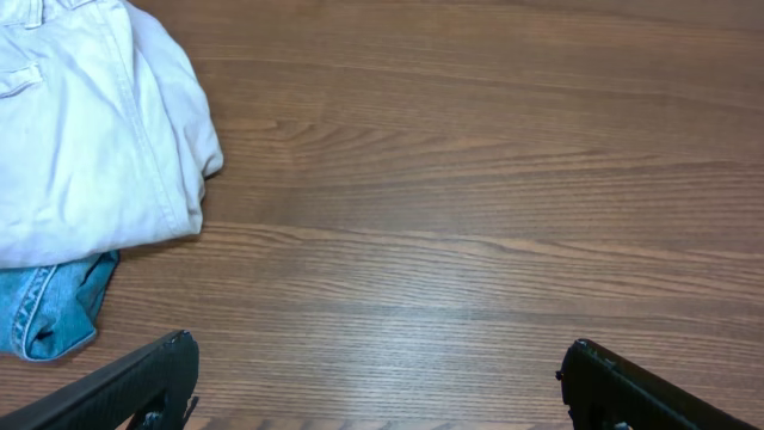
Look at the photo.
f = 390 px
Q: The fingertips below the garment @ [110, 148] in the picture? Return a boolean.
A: true
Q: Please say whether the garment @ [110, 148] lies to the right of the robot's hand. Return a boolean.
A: false
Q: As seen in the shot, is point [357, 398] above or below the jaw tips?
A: below
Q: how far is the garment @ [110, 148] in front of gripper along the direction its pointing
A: 22.4 cm
